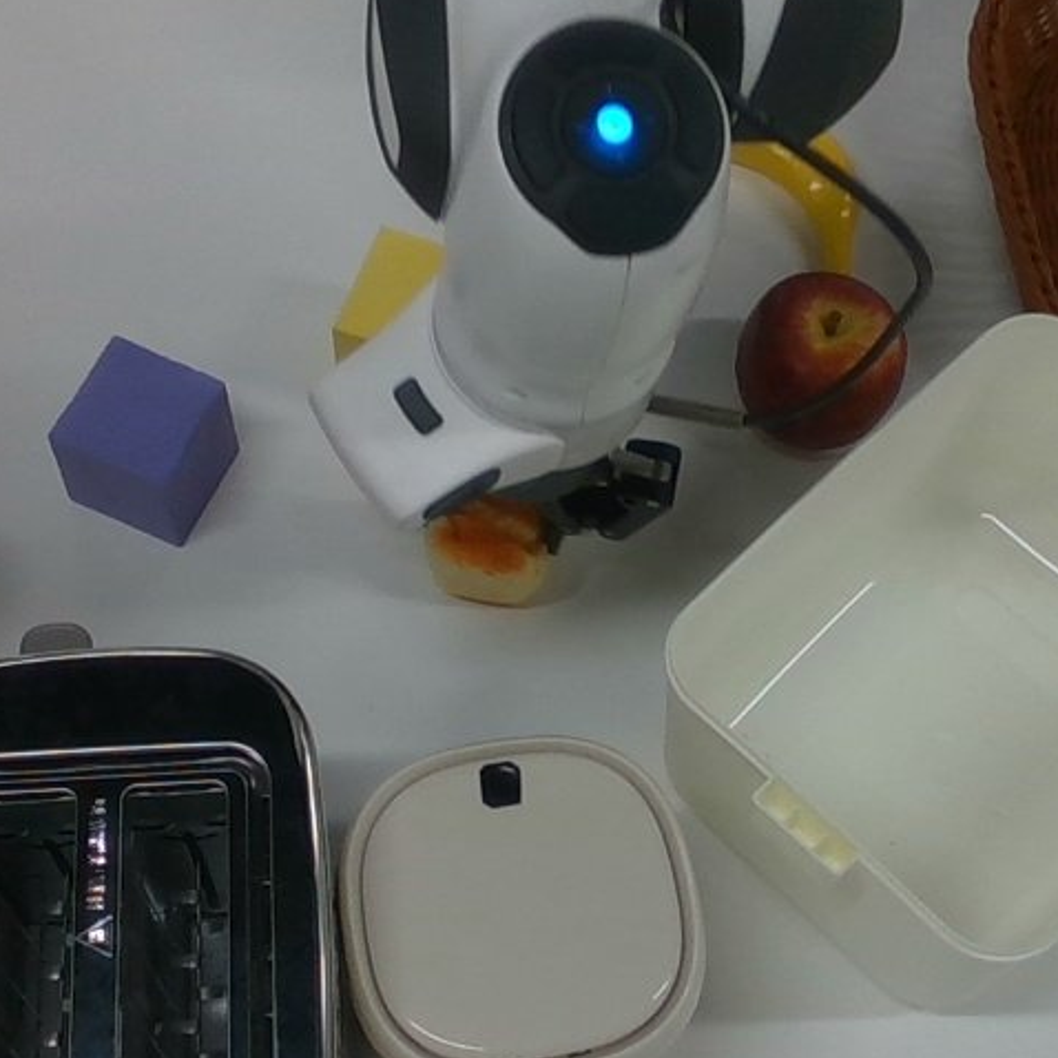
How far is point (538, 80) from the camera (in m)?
0.573
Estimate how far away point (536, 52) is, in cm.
57.6
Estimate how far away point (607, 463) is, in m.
0.816
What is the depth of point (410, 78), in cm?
62.8
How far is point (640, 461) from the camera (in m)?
0.821
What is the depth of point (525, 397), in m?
0.671
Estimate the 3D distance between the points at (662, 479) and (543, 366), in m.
0.192
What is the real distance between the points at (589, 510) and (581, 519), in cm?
0.6
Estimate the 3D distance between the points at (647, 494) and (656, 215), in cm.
25.4
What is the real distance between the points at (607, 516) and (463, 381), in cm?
18.1
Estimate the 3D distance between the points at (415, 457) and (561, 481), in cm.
8.7
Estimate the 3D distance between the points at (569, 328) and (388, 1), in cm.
12.4
